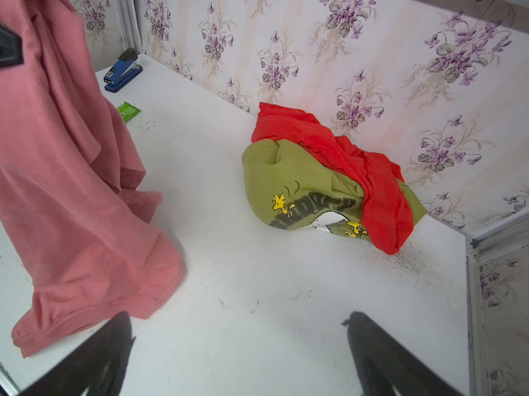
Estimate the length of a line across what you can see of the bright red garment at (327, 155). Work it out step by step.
Physical size ~ 47.8 cm
Edge pixels: (265, 103), (413, 228)
Size in pixels = sqrt((413 - 265)**2 + (228 - 103)**2) = 194 px
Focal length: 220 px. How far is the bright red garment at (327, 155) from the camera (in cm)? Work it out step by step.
Distance from the camera = focal length * physical size / size in pixels = 220 * 47.8 / 194 = 54.2 cm
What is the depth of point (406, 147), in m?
0.555
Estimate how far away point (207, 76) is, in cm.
73.8
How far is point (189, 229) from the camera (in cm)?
44.7
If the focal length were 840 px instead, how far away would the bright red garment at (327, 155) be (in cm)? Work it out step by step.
Distance from the camera = focal length * physical size / size in pixels = 840 * 47.8 / 194 = 207.0 cm
